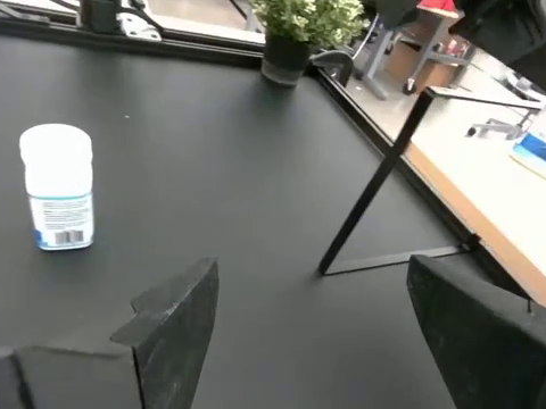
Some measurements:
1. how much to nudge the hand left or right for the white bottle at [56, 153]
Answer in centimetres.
15.1 cm to the left
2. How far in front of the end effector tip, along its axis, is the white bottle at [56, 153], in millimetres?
133 mm
